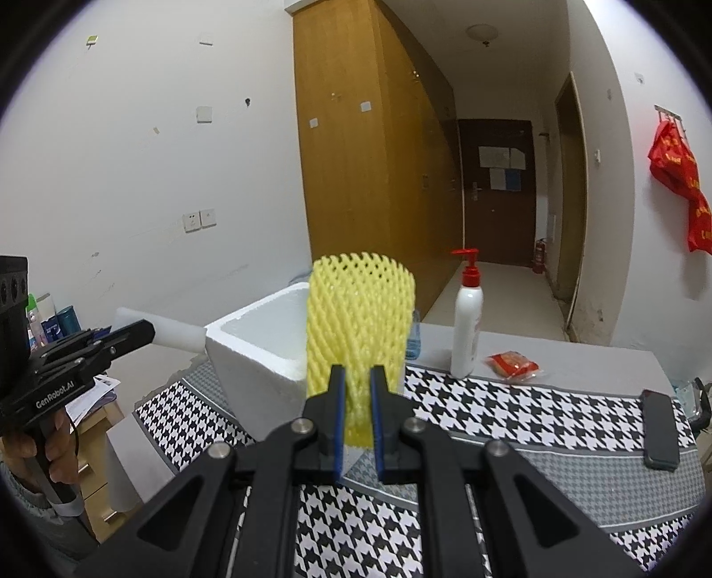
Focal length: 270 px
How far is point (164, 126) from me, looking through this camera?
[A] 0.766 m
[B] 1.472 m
A
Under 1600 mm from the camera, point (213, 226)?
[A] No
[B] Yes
B
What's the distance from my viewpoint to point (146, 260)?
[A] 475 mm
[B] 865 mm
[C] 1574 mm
B
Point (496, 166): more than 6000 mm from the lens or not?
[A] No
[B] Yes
A
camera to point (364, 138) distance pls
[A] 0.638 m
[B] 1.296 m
B
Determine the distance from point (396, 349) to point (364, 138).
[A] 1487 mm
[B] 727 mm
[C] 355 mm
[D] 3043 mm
A
